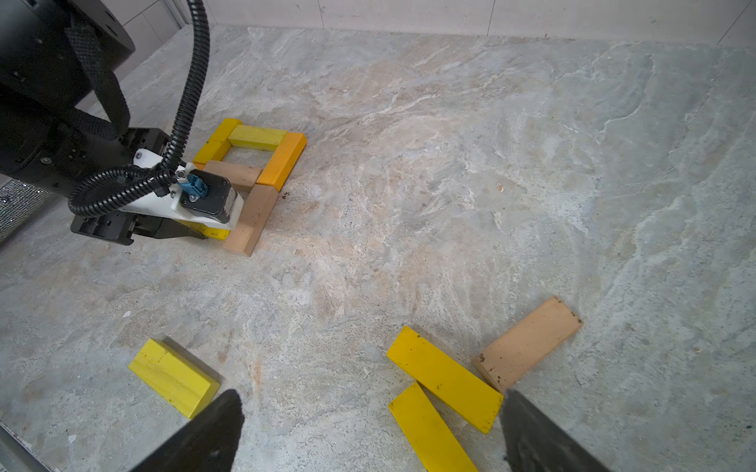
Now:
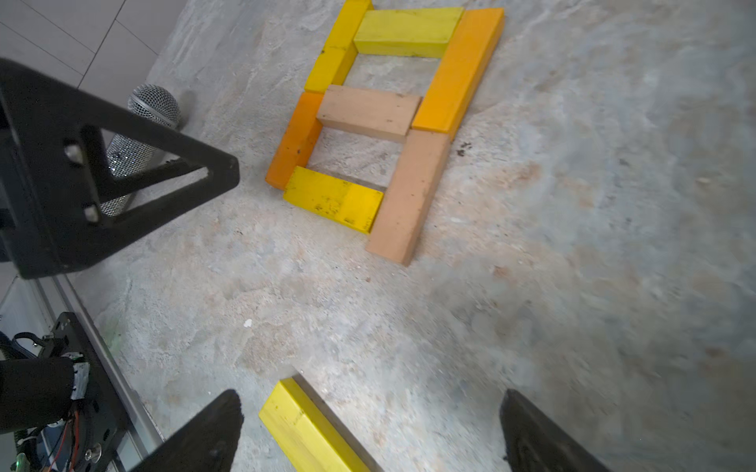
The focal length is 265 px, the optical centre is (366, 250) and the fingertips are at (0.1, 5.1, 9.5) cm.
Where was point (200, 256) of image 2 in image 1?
[85, 274]
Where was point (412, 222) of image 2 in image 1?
[251, 229]
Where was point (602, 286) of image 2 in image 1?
[340, 251]
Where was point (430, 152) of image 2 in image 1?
[264, 195]
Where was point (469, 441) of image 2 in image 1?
[276, 341]
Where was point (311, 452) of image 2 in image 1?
[169, 374]
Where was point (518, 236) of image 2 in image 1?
[307, 234]
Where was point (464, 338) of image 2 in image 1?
[277, 288]
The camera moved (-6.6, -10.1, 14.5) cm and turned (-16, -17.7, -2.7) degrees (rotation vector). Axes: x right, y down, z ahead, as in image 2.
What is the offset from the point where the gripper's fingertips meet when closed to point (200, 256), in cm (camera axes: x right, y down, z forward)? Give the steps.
Match in image 1: (85, 274)
Lens distortion: small
Without the rotation = (85, 274) rotated by (16, 17.7, 2.7) degrees = (217, 193)
Parallax in y = 193 - 256 = -63 px
Pixels from centre = 193 - 250 = -57 px
Depth = (focal length * move down - pixels from centre * move ahead) / parallax = (265 * (-10.1) - (-57) * 14.5) / (-63) = (-2676.5 - (-826.5)) / (-63) = -1850 / (-63) = 29.4 cm
Right of the camera = (x - centre x) * depth / focal length = (200 - 366) * 29.4 / 265 = -18.4 cm
Down from the camera = (y - centre y) * depth / focal length = (256 - 250) * 29.4 / 265 = 0.7 cm
From the fingertips = (right, down, depth) - fingertips = (-18.4, 0.7, 29.4) - (0.1, 5.1, 9.5) = (-18.5, -4.4, 19.9) cm
Between the fingers? no
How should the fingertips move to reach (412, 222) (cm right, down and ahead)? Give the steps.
Match in image 1: (251, 229)
Lens distortion: small
Without the rotation = (251, 229) rotated by (16, 17.7, 2.7) degrees = (338, 152)
Parallax in x = 338 - 412 = -74 px
Pixels from centre = 338 - 366 = -28 px
Depth = (focal length * move right - pixels from centre * move ahead) / parallax = (265 * (-6.6) - (-28) * 14.5) / (-74) = (-1749 - (-406)) / (-74) = -1343 / (-74) = 18.1 cm
Right of the camera ≈ 3.2 cm
Down from the camera ≈ -1.7 cm
From the fingertips = (right, down, depth) - fingertips = (3.2, -1.7, 18.1) - (0.1, 5.1, 9.5) = (3.1, -6.8, 8.6) cm
Between the fingers? no
